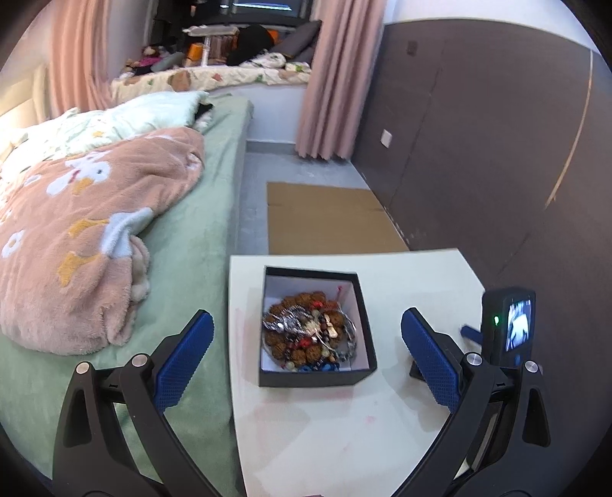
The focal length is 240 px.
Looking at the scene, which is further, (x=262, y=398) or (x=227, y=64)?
(x=227, y=64)

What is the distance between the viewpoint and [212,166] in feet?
1.73

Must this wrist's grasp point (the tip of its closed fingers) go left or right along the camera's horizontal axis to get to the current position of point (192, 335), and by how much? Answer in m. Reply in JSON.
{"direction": "left", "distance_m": 0.047}

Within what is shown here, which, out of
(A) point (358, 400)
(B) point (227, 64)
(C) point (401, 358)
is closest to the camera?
(A) point (358, 400)

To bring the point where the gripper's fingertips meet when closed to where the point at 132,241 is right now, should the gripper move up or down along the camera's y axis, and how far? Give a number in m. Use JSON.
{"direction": "up", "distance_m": 0.039}

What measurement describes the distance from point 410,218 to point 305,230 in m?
0.54

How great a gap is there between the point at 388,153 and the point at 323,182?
1.511ft

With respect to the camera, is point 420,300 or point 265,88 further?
point 265,88

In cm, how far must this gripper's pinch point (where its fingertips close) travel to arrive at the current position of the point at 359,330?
12.7

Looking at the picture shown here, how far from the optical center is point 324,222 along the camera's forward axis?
3.852 ft

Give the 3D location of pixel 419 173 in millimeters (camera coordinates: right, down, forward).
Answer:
(565, -354, 1031)

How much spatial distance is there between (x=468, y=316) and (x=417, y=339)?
1.050 feet

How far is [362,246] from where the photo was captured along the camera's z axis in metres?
1.09

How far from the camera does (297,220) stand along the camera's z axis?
1.15 metres

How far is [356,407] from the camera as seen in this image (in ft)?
0.67

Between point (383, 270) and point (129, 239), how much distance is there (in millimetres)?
381

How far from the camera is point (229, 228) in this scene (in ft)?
1.36

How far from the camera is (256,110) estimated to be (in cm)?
146.0

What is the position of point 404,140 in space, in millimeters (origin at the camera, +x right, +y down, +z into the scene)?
(544, -575, 1118)

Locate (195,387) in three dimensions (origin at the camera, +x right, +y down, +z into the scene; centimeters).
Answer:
(-11.5, 14.9, 19.3)

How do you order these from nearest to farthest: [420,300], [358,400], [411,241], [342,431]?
[342,431] → [358,400] → [420,300] → [411,241]

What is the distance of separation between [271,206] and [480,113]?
3.562ft

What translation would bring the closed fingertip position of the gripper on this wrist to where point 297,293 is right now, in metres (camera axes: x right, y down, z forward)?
(-0.009, 0.023, 0.146)

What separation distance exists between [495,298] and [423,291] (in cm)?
18.5

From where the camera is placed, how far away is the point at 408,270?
36.7cm

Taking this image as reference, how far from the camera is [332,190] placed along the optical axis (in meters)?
1.43
